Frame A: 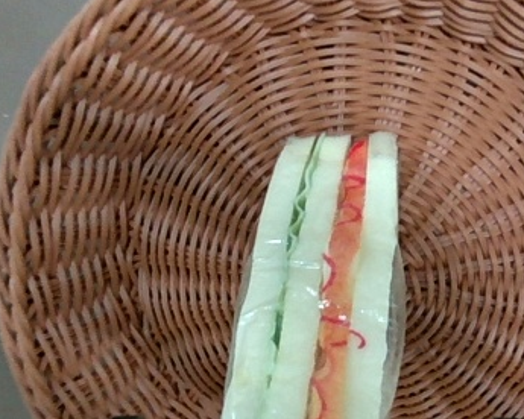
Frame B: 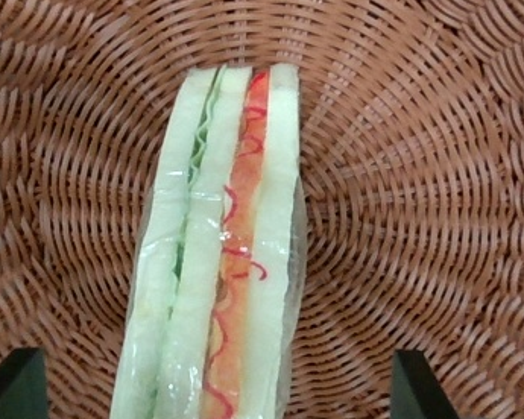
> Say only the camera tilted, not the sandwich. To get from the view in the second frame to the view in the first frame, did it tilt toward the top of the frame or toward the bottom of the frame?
Toward the top of the frame
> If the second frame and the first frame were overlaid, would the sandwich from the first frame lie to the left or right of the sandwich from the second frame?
Right
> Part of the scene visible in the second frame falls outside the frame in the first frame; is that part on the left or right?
Right
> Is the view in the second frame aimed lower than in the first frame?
Yes
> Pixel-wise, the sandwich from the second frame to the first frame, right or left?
Right
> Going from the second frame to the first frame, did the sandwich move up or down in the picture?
Down
